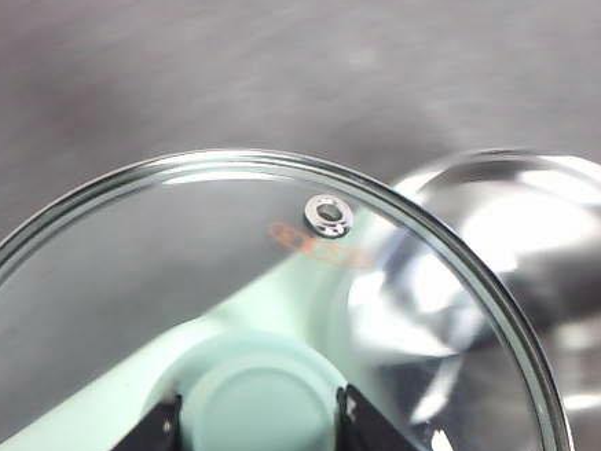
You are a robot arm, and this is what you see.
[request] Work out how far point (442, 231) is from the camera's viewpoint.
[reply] I'd estimate 17.0 centimetres.
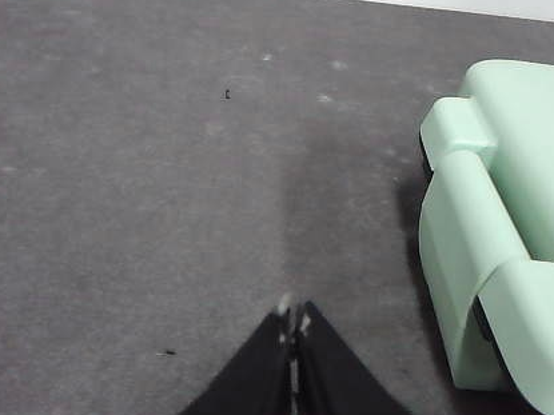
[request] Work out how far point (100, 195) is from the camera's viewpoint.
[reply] I'd estimate 33.3 centimetres.
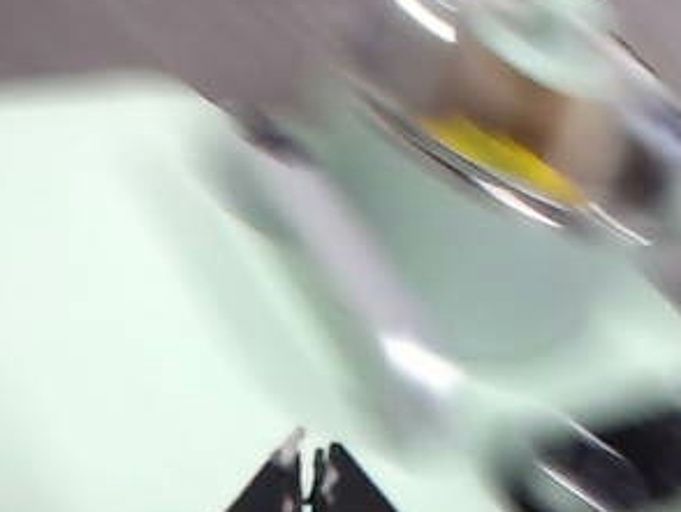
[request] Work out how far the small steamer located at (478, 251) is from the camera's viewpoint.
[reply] I'd estimate 39.1 centimetres.
